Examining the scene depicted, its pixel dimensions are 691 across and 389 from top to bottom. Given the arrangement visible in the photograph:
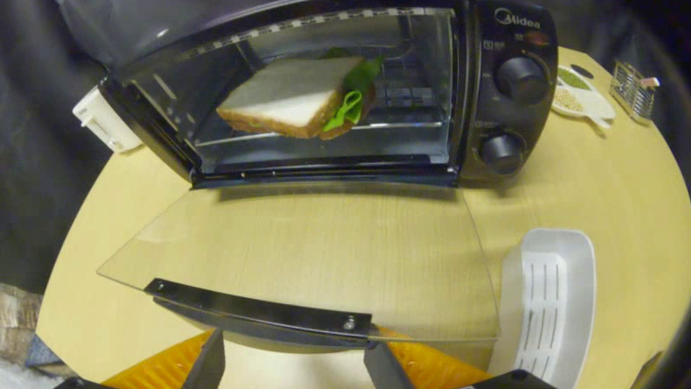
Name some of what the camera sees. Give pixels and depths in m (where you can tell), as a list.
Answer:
- wire holder [636, 88]
- white box [103, 120]: 0.349 m
- white slotted tray [549, 309]
- round wooden table [623, 184]
- small white dish [580, 100]
- dark handle bar [261, 313]

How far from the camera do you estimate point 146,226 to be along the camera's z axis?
311mm

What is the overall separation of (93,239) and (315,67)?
17.38 inches

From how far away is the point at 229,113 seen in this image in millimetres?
225

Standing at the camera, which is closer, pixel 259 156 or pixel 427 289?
pixel 427 289

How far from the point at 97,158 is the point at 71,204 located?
0.162 metres

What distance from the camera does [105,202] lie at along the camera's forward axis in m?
0.362

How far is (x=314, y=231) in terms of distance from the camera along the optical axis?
267 mm

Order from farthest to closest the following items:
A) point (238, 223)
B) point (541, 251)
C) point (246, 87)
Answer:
1. point (238, 223)
2. point (246, 87)
3. point (541, 251)

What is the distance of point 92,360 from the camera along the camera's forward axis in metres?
0.202

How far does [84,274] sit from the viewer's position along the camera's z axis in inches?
11.38

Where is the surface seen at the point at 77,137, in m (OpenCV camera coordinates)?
(-0.674, -0.198, 0.483)

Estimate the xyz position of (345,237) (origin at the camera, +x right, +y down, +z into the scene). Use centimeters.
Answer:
(0.1, 4.4, 25.7)

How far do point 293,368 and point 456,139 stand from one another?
0.252 metres

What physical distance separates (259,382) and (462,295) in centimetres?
19.3

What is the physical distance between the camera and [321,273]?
0.795 ft

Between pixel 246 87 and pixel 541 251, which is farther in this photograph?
pixel 246 87

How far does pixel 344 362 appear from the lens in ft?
0.631
